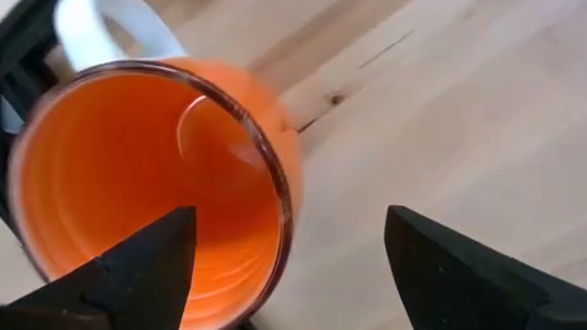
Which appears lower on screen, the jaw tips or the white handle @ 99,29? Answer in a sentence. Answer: The jaw tips are lower in the picture.
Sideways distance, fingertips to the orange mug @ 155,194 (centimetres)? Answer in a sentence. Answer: Lining my fingers up with the orange mug @ 155,194 takes a sideways move of 6.0 centimetres left.
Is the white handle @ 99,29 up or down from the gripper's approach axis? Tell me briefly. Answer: It's up.
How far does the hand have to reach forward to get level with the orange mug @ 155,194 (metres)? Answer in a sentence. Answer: For the fingertips to be even with the orange mug @ 155,194, the arm must advance 0.079 metres.
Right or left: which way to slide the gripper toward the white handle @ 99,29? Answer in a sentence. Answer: The side of the gripper that the white handle @ 99,29 is on is the left.
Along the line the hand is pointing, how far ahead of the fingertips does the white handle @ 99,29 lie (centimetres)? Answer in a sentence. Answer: In the gripper's forward direction, the gap from the tips to the white handle @ 99,29 measures 3.3 centimetres.
